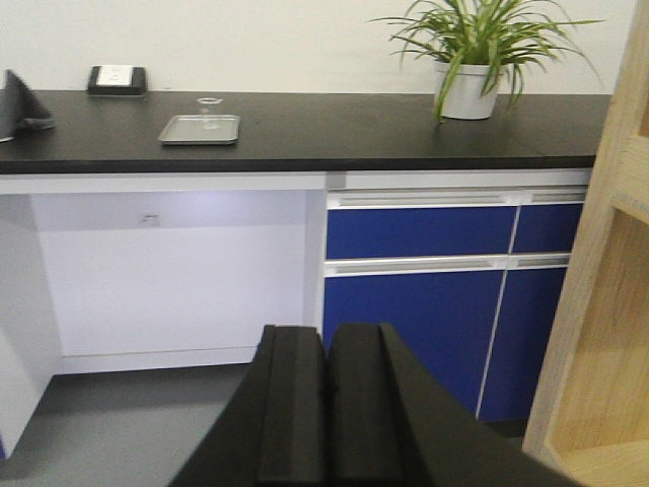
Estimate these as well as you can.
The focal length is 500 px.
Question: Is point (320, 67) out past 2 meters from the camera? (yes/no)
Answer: No

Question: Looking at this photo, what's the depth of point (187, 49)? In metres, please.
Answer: 1.52

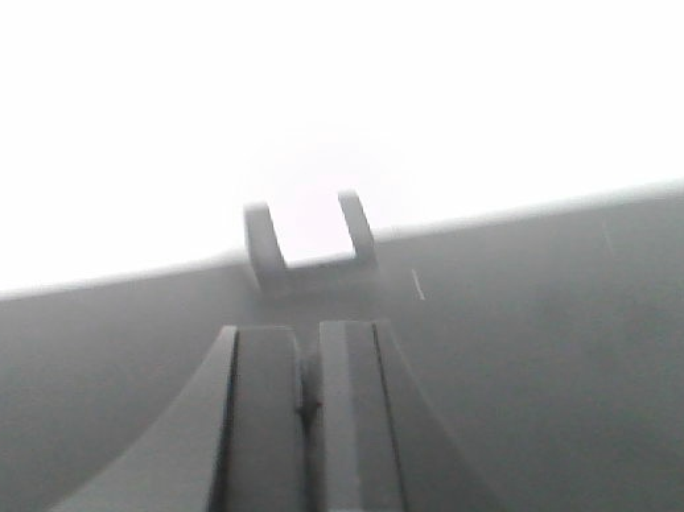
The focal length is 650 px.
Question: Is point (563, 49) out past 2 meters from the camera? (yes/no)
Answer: No

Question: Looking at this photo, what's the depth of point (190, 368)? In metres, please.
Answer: 0.61

